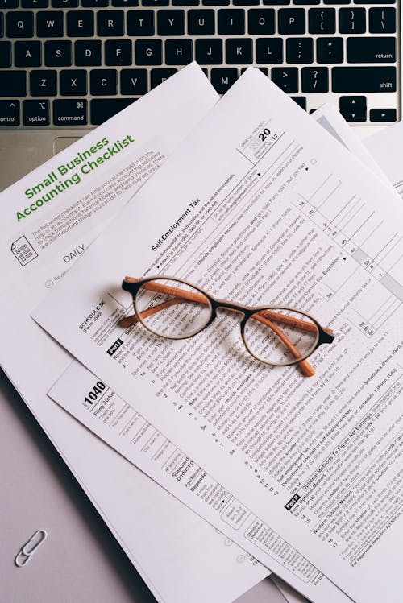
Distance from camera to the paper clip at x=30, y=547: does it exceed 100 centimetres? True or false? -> false
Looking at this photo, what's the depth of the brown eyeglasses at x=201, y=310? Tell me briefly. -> Around 64.4 centimetres.
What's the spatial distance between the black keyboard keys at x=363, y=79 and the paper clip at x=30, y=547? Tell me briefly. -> roughly 36.8 centimetres
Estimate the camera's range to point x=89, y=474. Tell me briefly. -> Looks like 64.6 centimetres.
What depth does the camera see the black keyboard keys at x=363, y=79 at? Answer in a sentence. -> The depth is 66.7 centimetres.
